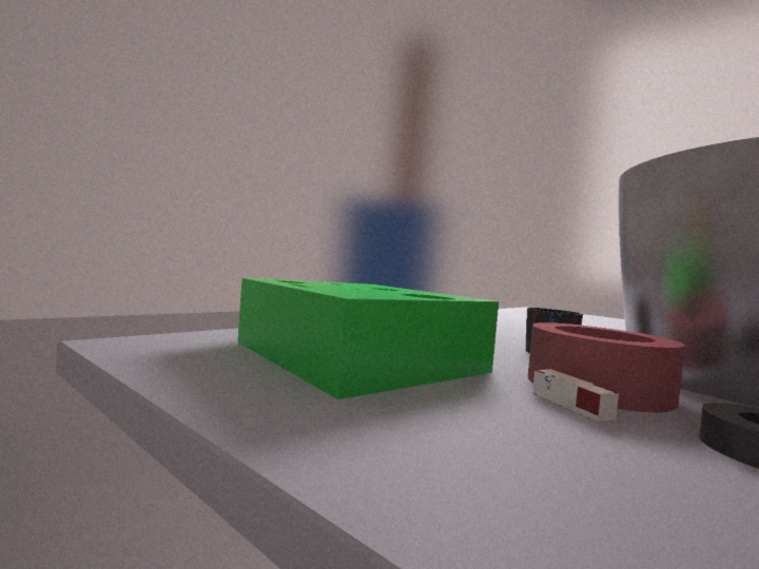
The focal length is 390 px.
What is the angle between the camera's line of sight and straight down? approximately 88°
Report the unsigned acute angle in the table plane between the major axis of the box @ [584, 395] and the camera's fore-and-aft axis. approximately 22°
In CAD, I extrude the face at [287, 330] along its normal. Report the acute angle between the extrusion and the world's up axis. approximately 90°
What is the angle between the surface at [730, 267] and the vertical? approximately 8°
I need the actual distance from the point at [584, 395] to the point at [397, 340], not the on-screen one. approximately 131 millimeters
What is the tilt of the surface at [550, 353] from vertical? approximately 0°
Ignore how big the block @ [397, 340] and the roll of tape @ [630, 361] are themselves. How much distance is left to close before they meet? approximately 31 millimeters
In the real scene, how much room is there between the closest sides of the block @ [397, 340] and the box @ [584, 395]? approximately 55 millimeters
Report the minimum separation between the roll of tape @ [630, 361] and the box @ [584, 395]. approximately 5 millimeters
